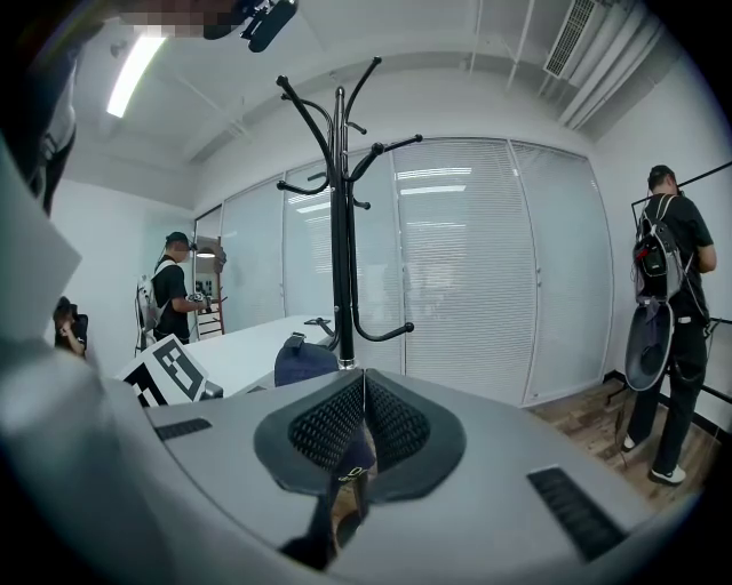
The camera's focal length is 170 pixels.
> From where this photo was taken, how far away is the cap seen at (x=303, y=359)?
approx. 6.5 inches
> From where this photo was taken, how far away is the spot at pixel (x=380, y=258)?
approx. 51.1 inches
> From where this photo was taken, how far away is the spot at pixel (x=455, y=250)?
approx. 45.8 inches
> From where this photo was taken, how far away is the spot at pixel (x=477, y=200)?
approx. 43.2 inches
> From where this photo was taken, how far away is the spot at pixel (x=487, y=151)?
approx. 40.8 inches
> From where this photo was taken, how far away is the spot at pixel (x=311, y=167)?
approx. 54.8 inches
